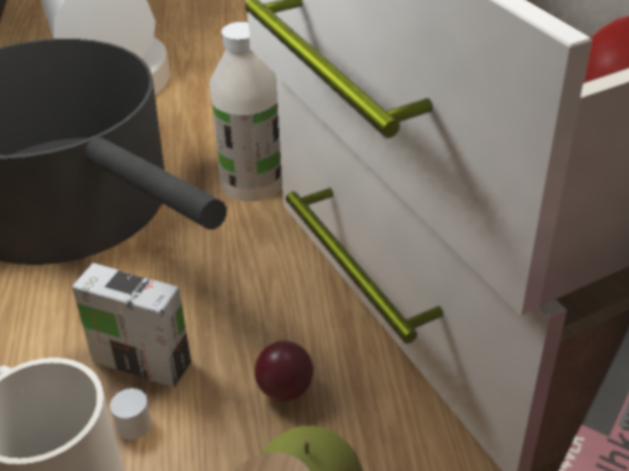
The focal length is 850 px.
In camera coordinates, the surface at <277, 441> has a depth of 52 cm.
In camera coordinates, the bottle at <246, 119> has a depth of 74 cm.
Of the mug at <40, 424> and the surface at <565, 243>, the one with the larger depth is the mug at <40, 424>.
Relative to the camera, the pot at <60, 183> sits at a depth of 68 cm.
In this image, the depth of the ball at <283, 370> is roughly 59 cm.
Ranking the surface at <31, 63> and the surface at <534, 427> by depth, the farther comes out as the surface at <31, 63>.
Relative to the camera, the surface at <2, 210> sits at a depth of 70 cm.
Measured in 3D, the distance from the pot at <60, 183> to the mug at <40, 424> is 22 cm.
